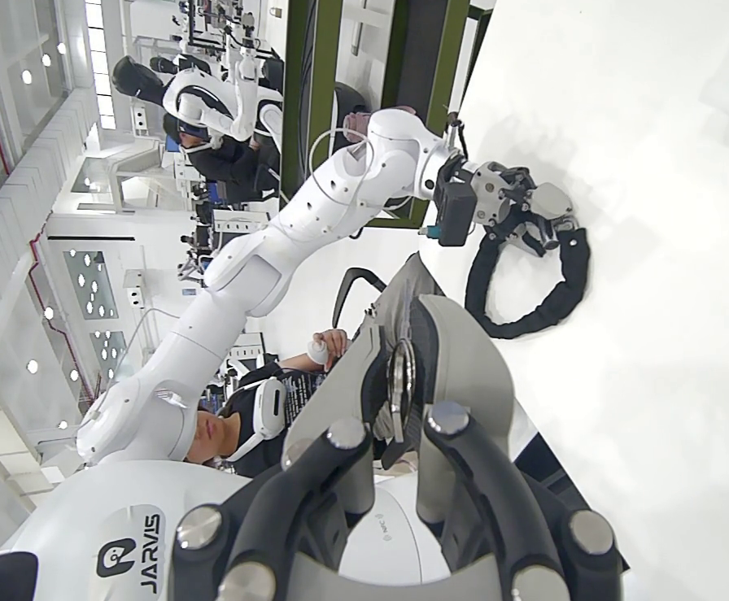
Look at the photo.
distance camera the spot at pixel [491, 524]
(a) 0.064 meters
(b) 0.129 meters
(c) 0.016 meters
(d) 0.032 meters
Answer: a
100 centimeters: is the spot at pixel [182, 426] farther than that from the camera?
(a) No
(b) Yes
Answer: a
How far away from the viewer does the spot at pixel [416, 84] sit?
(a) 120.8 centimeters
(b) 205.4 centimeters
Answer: a
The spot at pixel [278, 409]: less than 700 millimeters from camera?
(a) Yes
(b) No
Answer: b
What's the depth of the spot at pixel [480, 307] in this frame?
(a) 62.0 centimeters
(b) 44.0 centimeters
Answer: a
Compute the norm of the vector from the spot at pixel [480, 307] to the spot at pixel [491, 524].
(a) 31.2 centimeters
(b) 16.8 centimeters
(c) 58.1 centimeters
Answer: c
